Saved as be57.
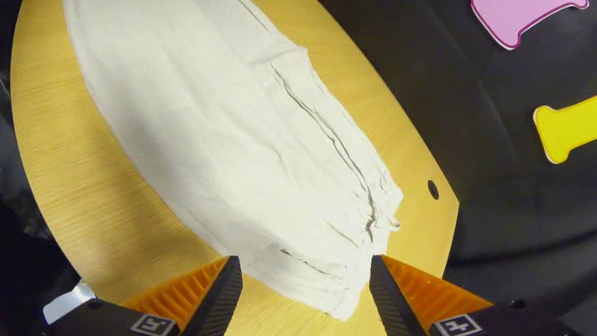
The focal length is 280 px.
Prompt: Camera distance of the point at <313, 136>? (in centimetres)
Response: Roughly 38.2 cm

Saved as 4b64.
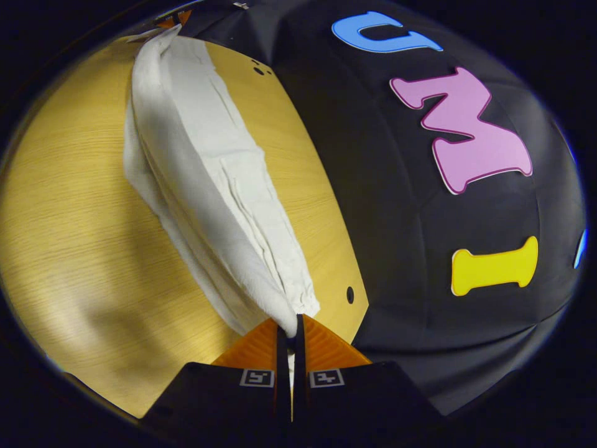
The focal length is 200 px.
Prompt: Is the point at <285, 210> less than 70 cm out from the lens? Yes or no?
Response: Yes

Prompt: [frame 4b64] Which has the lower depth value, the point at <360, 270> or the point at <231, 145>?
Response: The point at <231, 145>

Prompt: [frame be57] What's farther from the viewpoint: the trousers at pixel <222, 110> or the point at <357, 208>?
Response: The point at <357, 208>

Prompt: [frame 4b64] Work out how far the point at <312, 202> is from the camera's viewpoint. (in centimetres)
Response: Roughly 48.0 cm

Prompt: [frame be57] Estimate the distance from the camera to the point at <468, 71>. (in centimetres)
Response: Roughly 51.1 cm

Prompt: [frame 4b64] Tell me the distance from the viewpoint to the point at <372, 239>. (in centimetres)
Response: Roughly 60.1 cm

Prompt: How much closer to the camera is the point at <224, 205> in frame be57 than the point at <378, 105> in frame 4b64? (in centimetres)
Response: 17.2 cm

